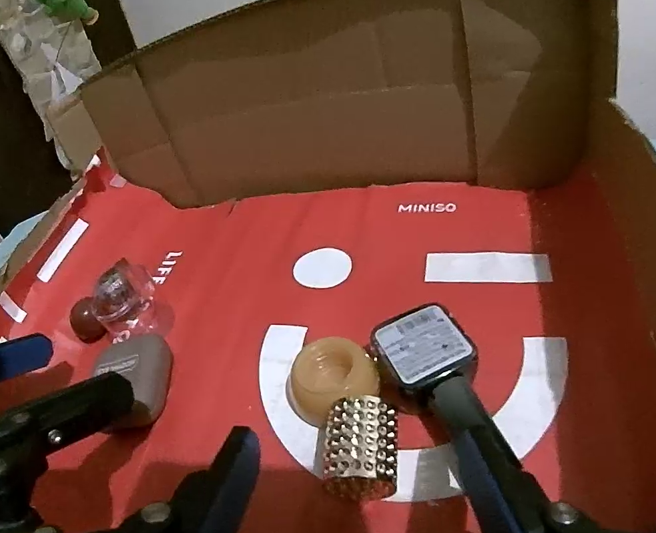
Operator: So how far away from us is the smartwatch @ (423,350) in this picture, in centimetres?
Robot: The smartwatch @ (423,350) sits about 14.4 centimetres away.
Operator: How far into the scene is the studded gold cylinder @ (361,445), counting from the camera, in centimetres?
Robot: Its depth is about 12.0 centimetres.
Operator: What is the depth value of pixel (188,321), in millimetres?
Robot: I'd say 219 millimetres.
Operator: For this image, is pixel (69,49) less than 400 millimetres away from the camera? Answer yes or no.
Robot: no
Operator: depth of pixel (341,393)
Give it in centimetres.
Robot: It's about 14.2 centimetres away.
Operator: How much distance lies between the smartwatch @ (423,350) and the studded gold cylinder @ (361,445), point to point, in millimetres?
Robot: My estimate is 43 millimetres.
